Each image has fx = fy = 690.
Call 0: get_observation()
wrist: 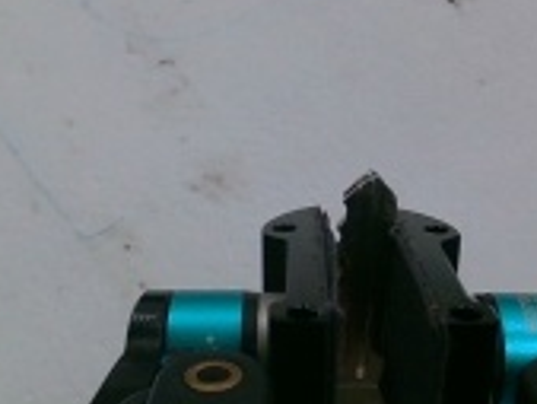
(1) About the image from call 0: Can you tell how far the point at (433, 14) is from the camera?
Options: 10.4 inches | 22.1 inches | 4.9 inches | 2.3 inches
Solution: 10.4 inches
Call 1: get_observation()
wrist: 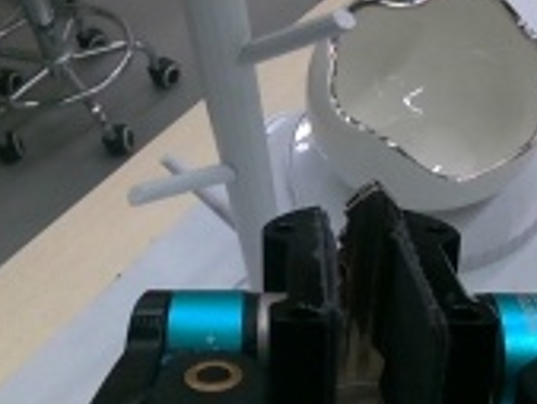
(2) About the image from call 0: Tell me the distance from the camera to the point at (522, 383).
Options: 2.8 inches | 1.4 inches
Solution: 2.8 inches
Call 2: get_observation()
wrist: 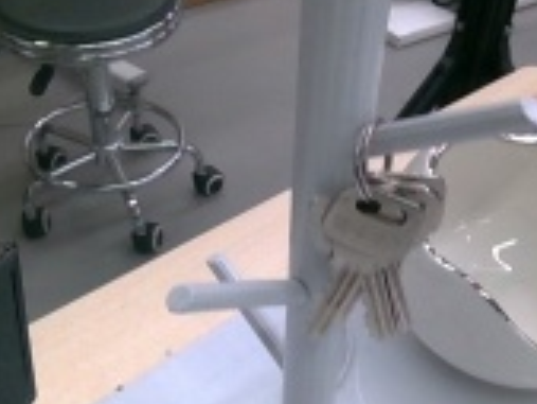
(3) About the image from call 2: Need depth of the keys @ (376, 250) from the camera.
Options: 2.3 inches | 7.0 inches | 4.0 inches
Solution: 7.0 inches
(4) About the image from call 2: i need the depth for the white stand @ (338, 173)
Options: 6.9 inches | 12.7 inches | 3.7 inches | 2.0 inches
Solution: 6.9 inches
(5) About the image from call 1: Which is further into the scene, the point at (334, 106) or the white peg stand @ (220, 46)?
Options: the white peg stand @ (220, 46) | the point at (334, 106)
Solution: the point at (334, 106)
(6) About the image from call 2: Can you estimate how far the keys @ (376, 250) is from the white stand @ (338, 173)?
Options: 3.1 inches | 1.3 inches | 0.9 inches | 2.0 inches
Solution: 0.9 inches
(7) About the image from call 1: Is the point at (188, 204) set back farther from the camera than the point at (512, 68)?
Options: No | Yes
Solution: Yes
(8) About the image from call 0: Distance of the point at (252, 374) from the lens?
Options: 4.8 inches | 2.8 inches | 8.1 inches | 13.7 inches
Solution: 2.8 inches
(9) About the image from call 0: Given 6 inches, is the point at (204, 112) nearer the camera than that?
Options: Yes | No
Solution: No
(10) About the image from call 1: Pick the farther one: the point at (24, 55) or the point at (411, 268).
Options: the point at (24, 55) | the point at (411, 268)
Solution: the point at (24, 55)
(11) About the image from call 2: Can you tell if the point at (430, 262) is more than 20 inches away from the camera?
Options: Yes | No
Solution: No
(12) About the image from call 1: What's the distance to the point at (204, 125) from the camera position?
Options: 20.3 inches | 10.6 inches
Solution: 20.3 inches
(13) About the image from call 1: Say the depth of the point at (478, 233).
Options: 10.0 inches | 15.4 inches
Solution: 15.4 inches
